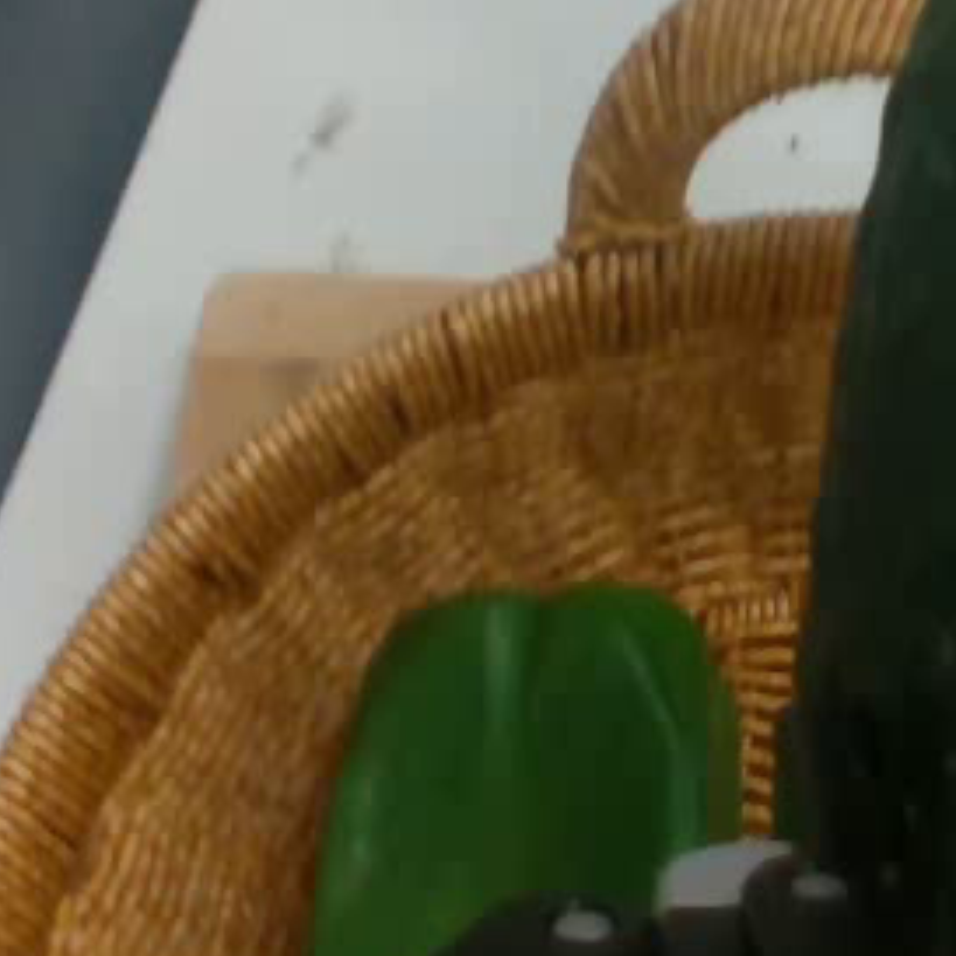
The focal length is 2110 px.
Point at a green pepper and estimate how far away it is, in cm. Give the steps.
Pixel: (548, 740)
Endpoints: (321, 852), (719, 679)
Size in the image = √((719 − 321)² + (852 − 679)²) = 434 px
True size ≈ 6.6 cm
Depth = focal length × true size ÷ size in the image = 2110 × 6.6 ÷ 434 = 32.1 cm
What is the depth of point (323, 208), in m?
0.447
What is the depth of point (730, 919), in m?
0.143
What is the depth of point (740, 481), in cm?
37.8
